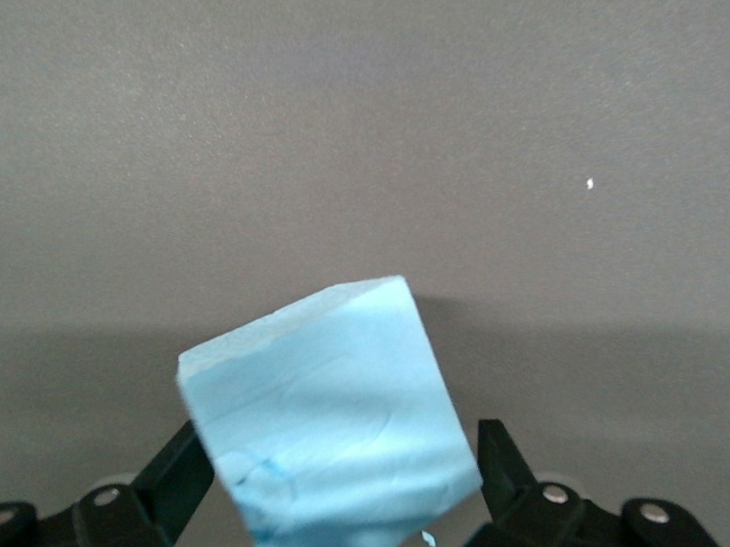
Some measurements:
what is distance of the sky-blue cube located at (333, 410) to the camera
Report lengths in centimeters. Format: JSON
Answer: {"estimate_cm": 11.2}
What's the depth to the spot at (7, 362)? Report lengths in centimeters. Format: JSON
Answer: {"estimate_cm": 17.4}
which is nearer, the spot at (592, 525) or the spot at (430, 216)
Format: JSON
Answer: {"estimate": "spot at (592, 525)"}
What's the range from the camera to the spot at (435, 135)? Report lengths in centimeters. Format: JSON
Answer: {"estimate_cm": 16.1}
